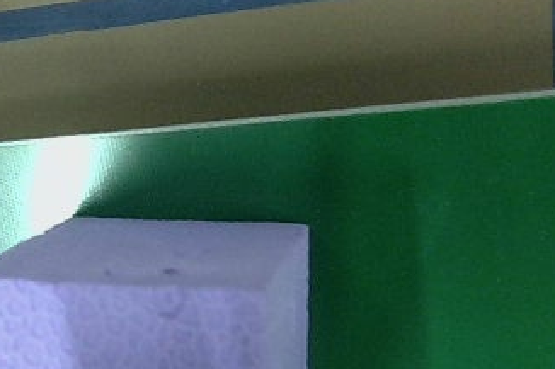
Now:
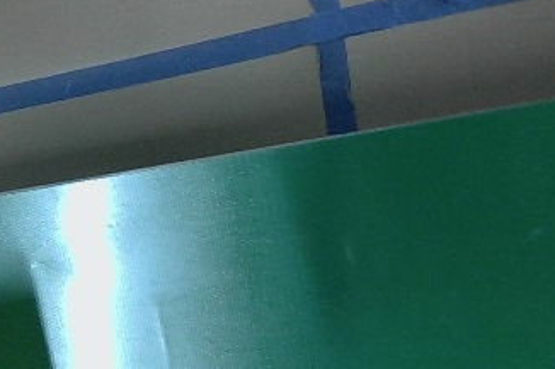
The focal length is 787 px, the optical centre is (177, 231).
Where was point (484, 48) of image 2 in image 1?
out of view
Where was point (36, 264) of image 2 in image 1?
moved
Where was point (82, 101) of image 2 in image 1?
[245, 15]
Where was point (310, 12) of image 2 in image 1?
out of view
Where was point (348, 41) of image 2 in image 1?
out of view
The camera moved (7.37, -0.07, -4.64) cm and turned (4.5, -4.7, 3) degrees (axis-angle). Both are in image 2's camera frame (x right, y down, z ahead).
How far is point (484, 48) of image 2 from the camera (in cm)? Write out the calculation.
In image 1: out of view, so can't triangulate
Estimated depth: about 24.8 cm
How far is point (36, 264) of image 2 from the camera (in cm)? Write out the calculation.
In image 1: it moved, so can't triangulate
Estimated depth: about 22.7 cm
